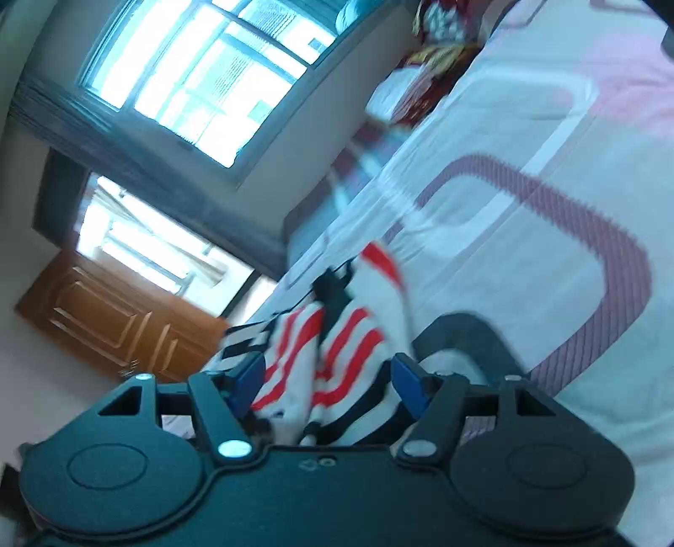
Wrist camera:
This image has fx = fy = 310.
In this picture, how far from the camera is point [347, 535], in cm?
3.9

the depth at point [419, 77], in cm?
98.8

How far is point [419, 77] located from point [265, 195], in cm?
117.2

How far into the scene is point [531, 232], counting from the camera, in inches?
7.2

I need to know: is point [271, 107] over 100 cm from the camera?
Yep

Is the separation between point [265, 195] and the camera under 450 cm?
Yep

